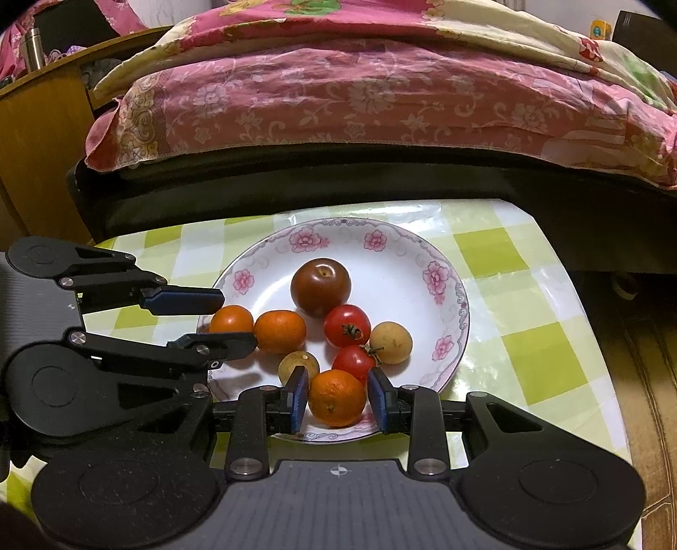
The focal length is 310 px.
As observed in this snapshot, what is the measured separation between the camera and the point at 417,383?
173 millimetres

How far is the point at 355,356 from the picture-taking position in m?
0.176

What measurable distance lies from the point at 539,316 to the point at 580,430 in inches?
3.77

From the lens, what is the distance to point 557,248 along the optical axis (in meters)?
0.336

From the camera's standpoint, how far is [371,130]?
0.272 meters

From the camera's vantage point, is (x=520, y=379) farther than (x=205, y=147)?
No

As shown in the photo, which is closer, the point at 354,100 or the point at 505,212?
the point at 354,100

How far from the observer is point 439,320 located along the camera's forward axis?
0.663 ft

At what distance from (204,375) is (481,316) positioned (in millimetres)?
191

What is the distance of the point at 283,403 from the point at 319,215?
0.769 ft

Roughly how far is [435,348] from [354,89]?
9.32 inches

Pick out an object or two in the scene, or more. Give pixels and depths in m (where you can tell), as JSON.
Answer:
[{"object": "wooden cupboard", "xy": [38, 139]}, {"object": "dark tomato", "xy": [320, 287], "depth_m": 0.205}, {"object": "green-and-white checked tablecloth", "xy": [529, 347], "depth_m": 0.195}, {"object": "white floral plate", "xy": [398, 270], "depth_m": 0.241}, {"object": "pink floral quilt", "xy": [360, 92], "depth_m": 0.246}]

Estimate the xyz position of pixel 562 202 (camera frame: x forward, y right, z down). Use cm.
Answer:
(28.9, 26.0, -11.4)

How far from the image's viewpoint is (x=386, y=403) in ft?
0.334

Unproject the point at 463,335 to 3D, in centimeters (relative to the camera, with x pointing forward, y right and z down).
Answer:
(17.4, 7.2, 2.1)

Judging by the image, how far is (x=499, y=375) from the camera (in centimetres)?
18.8

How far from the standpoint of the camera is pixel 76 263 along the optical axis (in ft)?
0.400

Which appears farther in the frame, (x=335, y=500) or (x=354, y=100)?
(x=354, y=100)
